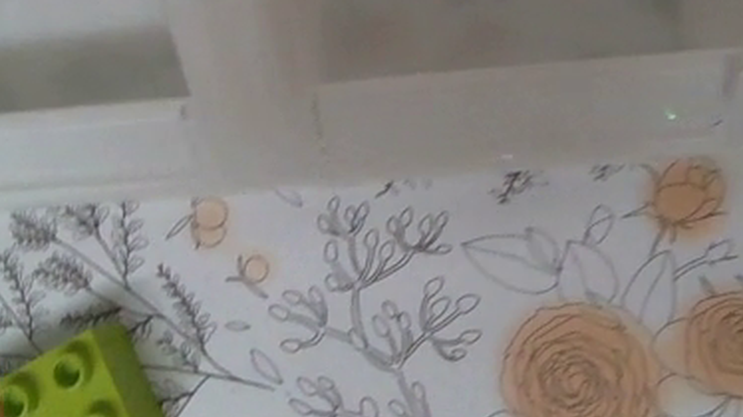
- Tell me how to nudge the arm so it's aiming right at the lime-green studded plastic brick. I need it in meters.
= 0.074 left / 0.078 down
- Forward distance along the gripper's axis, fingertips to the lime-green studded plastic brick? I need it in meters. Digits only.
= 0.072
